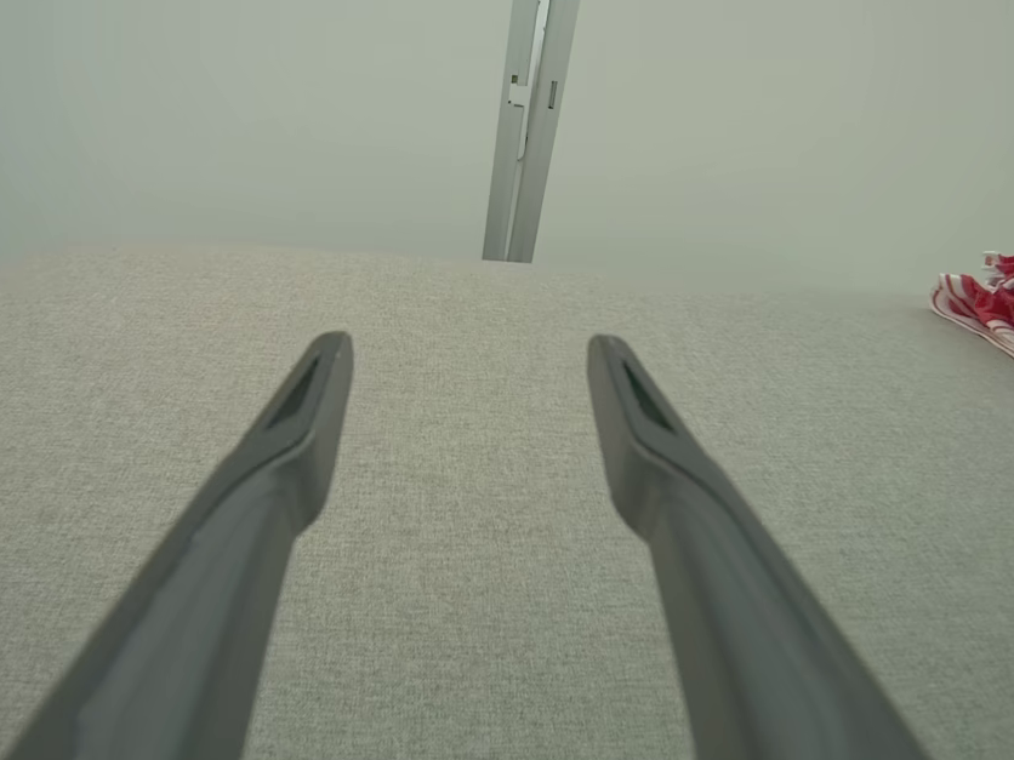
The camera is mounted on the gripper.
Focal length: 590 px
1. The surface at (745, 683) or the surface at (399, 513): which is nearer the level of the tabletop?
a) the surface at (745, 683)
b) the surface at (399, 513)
b)
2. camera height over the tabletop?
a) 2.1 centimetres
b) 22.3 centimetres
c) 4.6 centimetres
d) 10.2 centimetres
b)
